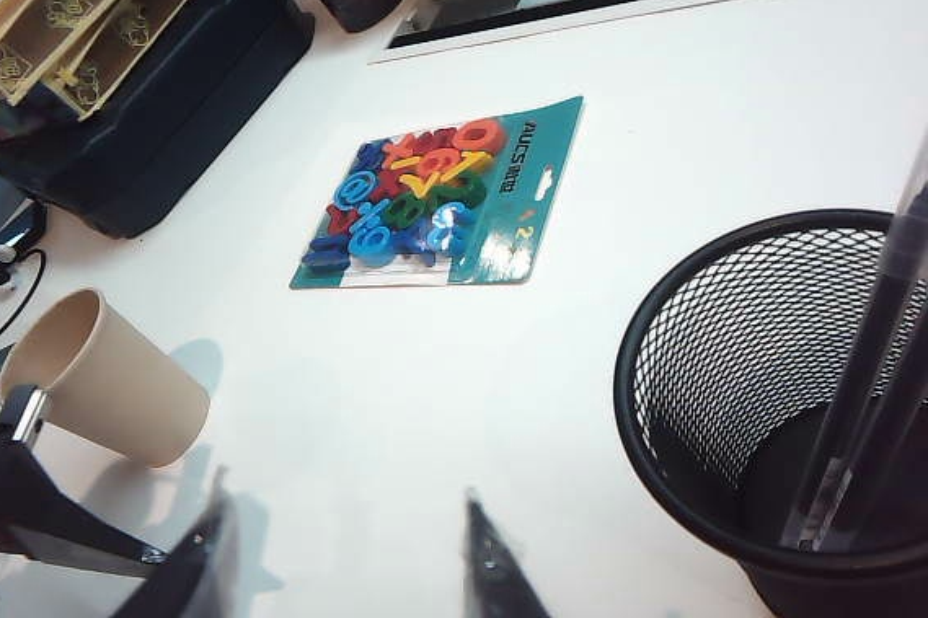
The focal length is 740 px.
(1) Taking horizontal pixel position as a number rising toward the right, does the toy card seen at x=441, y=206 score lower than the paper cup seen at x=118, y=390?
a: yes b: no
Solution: b
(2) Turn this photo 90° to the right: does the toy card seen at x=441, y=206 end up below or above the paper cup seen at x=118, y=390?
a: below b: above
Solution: a
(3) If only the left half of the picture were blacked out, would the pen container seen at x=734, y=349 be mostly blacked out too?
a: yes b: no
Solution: b
